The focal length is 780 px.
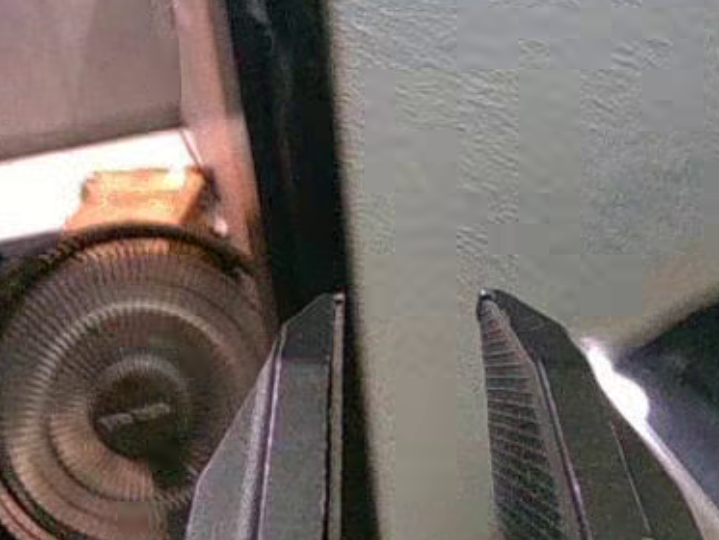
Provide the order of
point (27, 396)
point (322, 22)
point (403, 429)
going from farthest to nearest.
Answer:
point (27, 396) > point (403, 429) > point (322, 22)

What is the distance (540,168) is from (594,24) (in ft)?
0.233

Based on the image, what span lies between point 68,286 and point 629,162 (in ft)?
1.636

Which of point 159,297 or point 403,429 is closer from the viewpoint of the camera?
point 403,429

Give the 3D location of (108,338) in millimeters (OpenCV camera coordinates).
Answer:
(-225, 61, 706)

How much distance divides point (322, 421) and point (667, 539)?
33 mm

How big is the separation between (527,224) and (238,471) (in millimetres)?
335

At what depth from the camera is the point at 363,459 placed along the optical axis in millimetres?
440

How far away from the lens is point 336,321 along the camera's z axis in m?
0.098

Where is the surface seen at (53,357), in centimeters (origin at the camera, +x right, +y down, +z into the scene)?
(-27.1, 7.7, 69.6)

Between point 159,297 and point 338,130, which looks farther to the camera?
point 159,297

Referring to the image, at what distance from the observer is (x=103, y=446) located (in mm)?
711

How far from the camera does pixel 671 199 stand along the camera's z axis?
0.417 metres

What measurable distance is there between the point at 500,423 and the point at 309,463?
0.032 m

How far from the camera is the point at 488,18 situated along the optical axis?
33.2cm

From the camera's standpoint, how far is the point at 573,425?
3.26 inches

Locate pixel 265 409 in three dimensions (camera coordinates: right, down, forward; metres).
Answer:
(-0.010, 0.014, 0.083)

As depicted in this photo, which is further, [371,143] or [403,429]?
[403,429]

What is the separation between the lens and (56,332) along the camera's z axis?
695 millimetres

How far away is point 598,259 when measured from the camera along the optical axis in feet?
1.384

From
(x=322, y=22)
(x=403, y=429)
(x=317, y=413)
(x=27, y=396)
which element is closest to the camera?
(x=317, y=413)

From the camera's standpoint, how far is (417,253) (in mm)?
383
